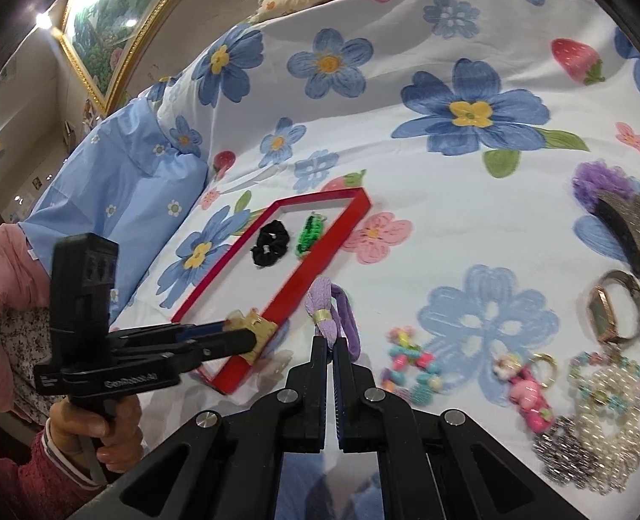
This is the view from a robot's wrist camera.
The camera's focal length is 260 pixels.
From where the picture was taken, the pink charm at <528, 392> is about 10.1 centimetres away.
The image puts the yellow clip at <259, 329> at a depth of 19.8 centimetres.
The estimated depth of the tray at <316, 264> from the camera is 28.1 centimetres.
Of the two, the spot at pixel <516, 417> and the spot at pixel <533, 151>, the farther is the spot at pixel <533, 151>.
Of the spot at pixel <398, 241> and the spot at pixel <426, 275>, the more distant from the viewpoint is the spot at pixel <398, 241>.
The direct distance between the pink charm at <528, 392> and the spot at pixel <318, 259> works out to 23.3 centimetres.
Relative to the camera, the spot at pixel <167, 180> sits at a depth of 70.1 centimetres.
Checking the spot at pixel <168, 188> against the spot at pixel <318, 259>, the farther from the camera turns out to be the spot at pixel <168, 188>.
